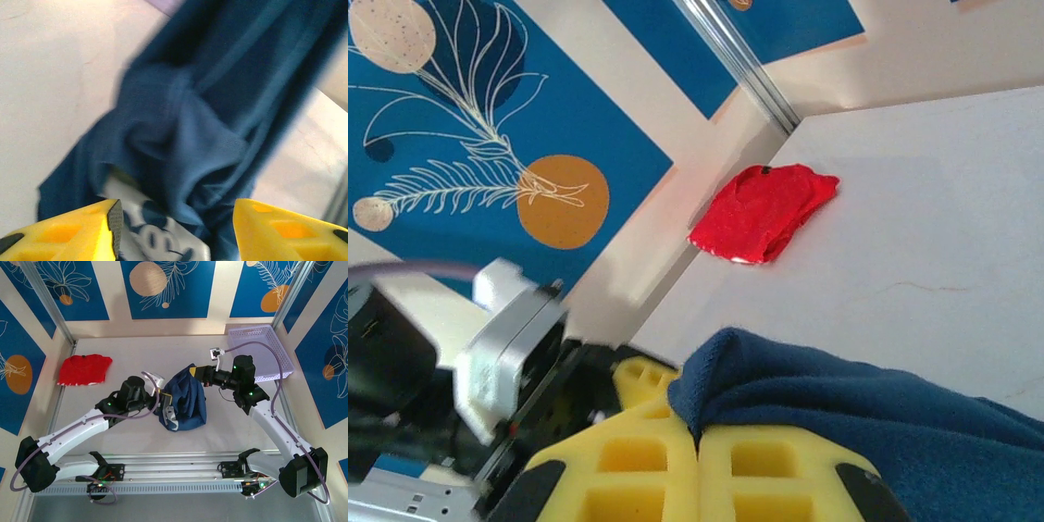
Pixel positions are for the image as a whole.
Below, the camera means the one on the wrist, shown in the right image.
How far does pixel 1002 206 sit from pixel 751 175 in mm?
421

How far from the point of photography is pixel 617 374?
246mm

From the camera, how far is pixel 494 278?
204mm

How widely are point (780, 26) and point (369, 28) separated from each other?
23.43 inches

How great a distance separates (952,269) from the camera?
0.425 meters

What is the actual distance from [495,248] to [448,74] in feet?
0.876

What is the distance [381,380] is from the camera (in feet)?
0.689

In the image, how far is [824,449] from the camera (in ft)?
0.220

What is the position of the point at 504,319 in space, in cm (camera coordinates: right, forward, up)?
(-8.2, 18.4, -2.5)

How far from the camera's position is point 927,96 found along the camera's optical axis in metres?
0.614

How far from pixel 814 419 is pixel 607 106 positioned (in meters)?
0.734

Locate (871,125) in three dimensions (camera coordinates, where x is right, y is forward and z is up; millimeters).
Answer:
(281, 672, 214)

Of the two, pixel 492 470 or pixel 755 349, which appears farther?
pixel 492 470

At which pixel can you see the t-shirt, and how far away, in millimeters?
(836, 402), 92 millimeters

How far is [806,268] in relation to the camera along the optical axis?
574mm

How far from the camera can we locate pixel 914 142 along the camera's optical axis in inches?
22.76

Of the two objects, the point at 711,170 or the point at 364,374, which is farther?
the point at 711,170

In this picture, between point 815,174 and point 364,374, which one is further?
point 815,174
